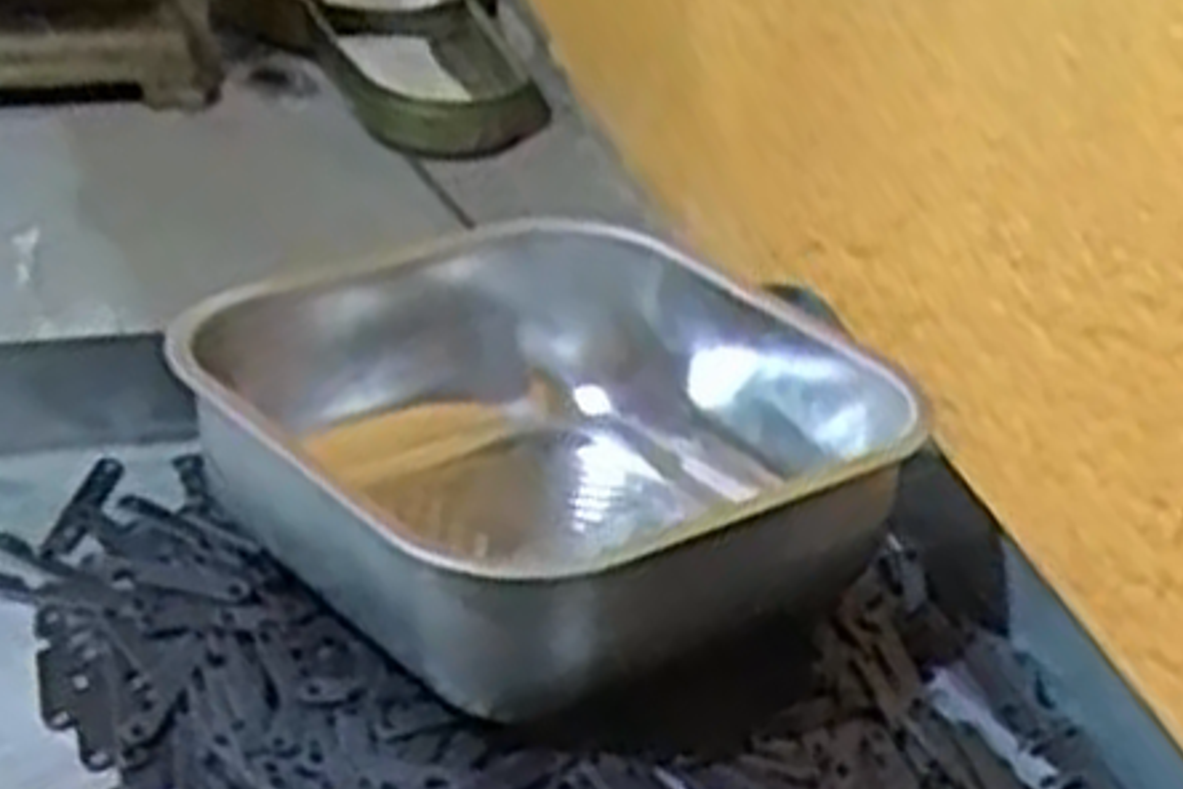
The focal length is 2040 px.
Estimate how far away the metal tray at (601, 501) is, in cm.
60.0
